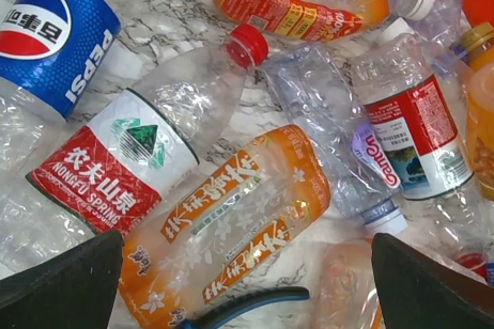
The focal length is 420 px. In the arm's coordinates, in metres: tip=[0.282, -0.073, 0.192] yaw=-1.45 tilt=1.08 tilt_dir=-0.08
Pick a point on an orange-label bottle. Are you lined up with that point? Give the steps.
Orange-label bottle: at (230, 217)
Spot straight below the gripper: (183, 249)
Error right in the picture ≈ 0.031 m
Error up in the picture ≈ 0.021 m
Picture right, in the arm's axes = (cos(yaw), sin(yaw)) = (cos(-1.45), sin(-1.45)) = (0.121, -0.993)
Picture up, in the arm's axes = (-sin(yaw), cos(yaw)) = (0.993, 0.121)
Move = error right × picture right + error up × picture up = 0.031 × (0.121, -0.993) + 0.021 × (0.993, 0.121) = (0.025, -0.028) m
New position = tip + move = (0.282, -0.073) + (0.025, -0.028) = (0.307, -0.101) m
Length of the move = √(0.025² + (-0.028)²) = 0.038 m
Lined up (within 0.02 m)? 0.038 ≥ 0.02, so no
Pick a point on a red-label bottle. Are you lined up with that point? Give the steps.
Red-label bottle: at (112, 168)
Spot straight below the gripper: (183, 249)
Error right in the picture ≈ -0.046 m
Error up in the picture ≈ 0.048 m
Picture right, in the arm's axes = (cos(yaw), sin(yaw)) = (cos(-1.45), sin(-1.45)) = (0.121, -0.993)
Picture up, in the arm's axes = (-sin(yaw), cos(yaw)) = (0.993, 0.121)
Move = error right × picture right + error up × picture up = -0.046 × (0.121, -0.993) + 0.048 × (0.993, 0.121) = (0.042, 0.051) m
New position = tip + move = (0.282, -0.073) + (0.042, 0.051) = (0.324, -0.022) m
Length of the move = √(0.042² + 0.051²) = 0.066 m
Lined up (within 0.02 m)? 0.066 ≥ 0.02, so no
